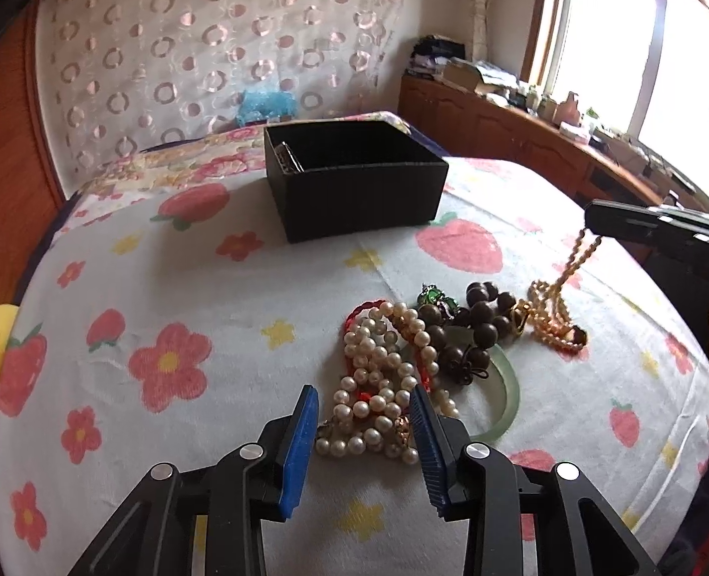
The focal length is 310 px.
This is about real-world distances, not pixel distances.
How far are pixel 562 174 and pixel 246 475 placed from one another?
149.9 centimetres

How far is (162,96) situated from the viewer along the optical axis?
1.326m

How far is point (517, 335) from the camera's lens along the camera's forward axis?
175 millimetres

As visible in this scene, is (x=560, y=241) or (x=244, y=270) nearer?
(x=244, y=270)

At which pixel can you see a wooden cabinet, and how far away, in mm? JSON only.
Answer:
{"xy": [515, 127], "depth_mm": 1226}

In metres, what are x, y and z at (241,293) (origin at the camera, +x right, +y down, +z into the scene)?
(-0.071, 0.003, 0.184)

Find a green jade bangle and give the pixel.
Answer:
[503,397]

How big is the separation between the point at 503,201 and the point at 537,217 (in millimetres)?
44

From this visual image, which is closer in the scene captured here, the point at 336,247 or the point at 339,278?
the point at 339,278

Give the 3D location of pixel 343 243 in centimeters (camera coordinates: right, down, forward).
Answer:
(-0.9, -3.3, 22.6)

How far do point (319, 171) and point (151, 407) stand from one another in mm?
170

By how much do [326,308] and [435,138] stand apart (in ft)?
6.494

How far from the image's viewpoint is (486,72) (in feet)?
4.195

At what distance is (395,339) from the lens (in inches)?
6.01

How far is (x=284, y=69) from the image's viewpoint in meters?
1.578

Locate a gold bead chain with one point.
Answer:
(555, 306)

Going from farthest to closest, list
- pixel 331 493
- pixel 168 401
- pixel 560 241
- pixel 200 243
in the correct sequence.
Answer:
pixel 560 241 → pixel 200 243 → pixel 168 401 → pixel 331 493

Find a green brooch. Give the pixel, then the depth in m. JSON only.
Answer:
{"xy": [435, 299], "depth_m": 0.175}

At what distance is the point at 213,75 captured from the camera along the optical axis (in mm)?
1399

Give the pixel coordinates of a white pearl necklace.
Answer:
(375, 382)

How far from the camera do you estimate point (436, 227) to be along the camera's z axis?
0.252 meters

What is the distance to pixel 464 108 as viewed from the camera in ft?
4.885
